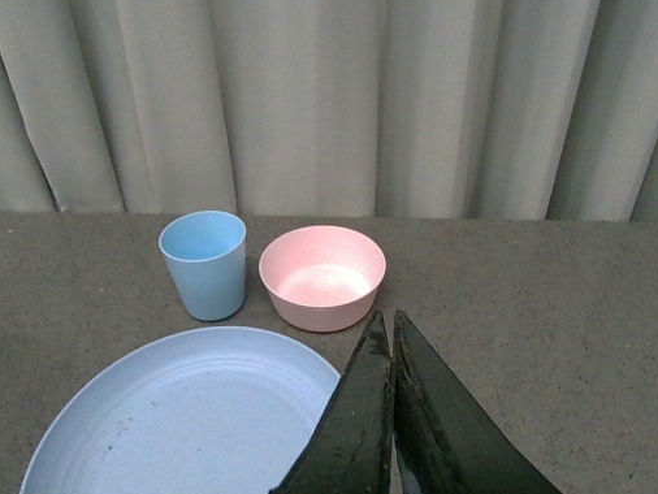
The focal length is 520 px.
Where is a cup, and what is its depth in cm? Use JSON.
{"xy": [203, 243], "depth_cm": 50.0}
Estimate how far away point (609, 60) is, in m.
0.552
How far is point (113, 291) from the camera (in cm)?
52.2
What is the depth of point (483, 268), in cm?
54.9
